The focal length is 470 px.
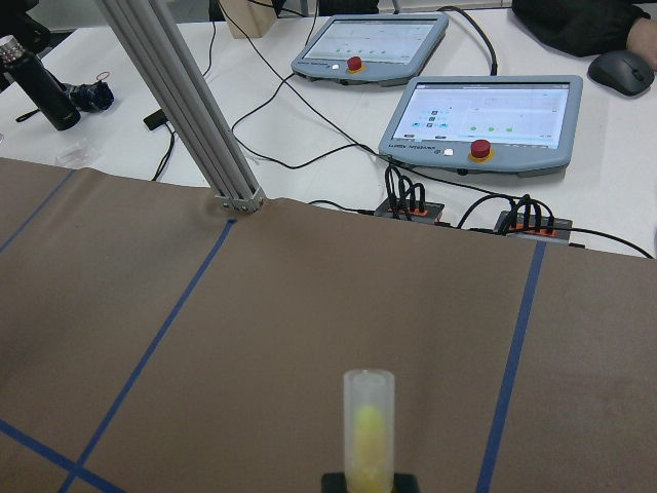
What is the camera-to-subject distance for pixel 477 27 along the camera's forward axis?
0.981m

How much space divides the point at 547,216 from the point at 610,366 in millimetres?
275

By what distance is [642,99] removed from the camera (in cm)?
75.7

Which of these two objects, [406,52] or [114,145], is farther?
[114,145]

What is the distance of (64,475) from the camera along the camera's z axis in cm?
50.6

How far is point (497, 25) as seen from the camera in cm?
98.6

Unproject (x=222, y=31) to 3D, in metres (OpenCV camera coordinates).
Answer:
(-0.296, -0.593, 1.315)

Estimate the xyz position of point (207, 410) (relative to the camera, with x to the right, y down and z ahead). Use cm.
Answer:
(-13.0, 17.8, 50.9)

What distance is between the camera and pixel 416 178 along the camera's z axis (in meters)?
0.776

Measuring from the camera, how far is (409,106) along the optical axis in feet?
2.805

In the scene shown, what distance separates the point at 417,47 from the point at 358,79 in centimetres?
13.6

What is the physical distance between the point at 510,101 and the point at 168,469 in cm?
73.2

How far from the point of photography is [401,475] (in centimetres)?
15.9

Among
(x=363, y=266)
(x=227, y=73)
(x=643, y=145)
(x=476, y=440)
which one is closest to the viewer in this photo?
(x=476, y=440)

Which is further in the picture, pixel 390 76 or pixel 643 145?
pixel 390 76

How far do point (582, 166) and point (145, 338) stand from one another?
66.1 cm

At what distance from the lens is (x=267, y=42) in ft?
3.959

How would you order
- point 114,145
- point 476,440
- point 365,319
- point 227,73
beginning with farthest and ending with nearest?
1. point 227,73
2. point 114,145
3. point 365,319
4. point 476,440

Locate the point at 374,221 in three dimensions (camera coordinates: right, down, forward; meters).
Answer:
(0.058, -0.030, 0.608)

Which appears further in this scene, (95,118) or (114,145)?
(95,118)

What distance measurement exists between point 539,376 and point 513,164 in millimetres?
362

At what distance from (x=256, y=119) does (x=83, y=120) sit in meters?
0.507

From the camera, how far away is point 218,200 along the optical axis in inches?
27.04
